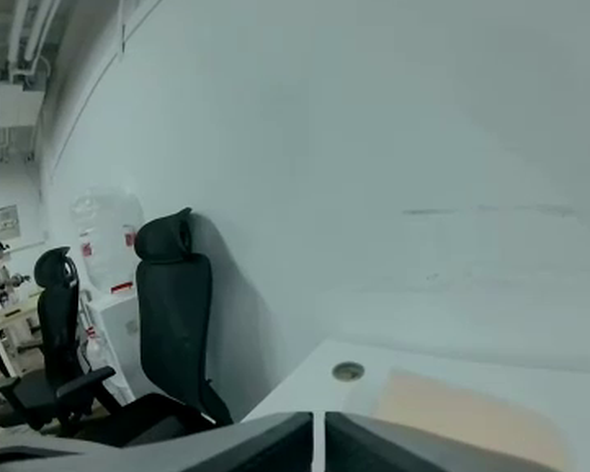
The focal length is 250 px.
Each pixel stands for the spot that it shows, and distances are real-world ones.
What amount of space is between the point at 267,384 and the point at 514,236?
85.0 centimetres

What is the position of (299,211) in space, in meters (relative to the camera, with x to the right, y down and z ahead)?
(0.012, -0.061, 0.614)

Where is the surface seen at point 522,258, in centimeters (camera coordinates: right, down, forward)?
(42.1, 2.4, 35.3)

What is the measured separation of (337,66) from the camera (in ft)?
1.698

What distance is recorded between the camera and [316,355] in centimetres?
52.9

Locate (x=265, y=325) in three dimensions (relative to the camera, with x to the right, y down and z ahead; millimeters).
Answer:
(-95, 277, 731)

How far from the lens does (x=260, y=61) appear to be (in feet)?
2.057

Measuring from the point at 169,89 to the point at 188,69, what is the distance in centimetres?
13.1

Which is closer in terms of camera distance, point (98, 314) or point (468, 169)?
point (468, 169)

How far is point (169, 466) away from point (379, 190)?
52.6 centimetres

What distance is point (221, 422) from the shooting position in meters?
0.630

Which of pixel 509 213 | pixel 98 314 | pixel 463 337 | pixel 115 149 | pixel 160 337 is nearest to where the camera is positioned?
pixel 509 213

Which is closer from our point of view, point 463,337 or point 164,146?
point 463,337

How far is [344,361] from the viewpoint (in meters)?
0.487

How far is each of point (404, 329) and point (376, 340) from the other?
0.078 m

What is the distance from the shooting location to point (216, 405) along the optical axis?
67.2cm

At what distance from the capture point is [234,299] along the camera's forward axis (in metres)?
0.795

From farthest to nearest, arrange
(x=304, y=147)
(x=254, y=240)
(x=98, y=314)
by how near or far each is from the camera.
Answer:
(x=98, y=314)
(x=254, y=240)
(x=304, y=147)

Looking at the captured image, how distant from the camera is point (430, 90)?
1.381 ft

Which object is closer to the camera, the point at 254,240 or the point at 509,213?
the point at 509,213

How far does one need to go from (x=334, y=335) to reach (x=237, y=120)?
65.4cm

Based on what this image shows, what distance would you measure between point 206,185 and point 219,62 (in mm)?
389

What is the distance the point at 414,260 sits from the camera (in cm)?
47.3
